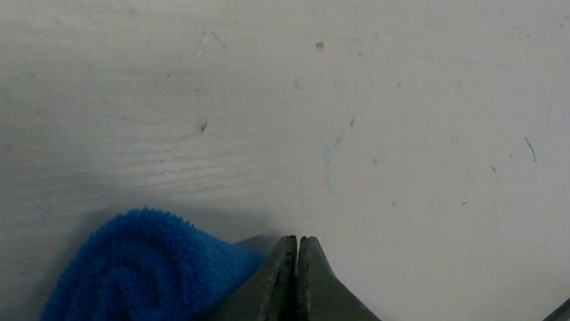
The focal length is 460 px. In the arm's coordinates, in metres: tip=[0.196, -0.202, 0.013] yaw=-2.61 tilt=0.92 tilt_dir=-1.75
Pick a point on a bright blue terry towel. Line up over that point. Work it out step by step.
Bright blue terry towel: at (141, 270)
Spot straight below the gripper: (281, 235)
Offset right in the image ≈ -0.054 m
Offset up in the image ≈ 0.009 m, after correcting for the viewing angle (in raw pixels, the point is below the landing spot)
Image right, in the arm's axes = (cos(yaw), sin(yaw)) = (cos(-2.61), sin(-2.61)) = (-0.862, -0.507)
Image up, in the arm's axes = (-sin(yaw), cos(yaw)) = (0.507, -0.862)
Move = offset right × image right + offset up × image up = -0.054 × (-0.862, -0.507) + 0.009 × (0.507, -0.862) = (0.051, 0.020) m
Target = tip + move = (0.196, -0.202) + (0.051, 0.020) = (0.247, -0.182) m
Length of the move = √(0.051² + 0.020²) = 0.055 m
Already lined up (within 0.02 m)? 0.055 ≥ 0.02, so no
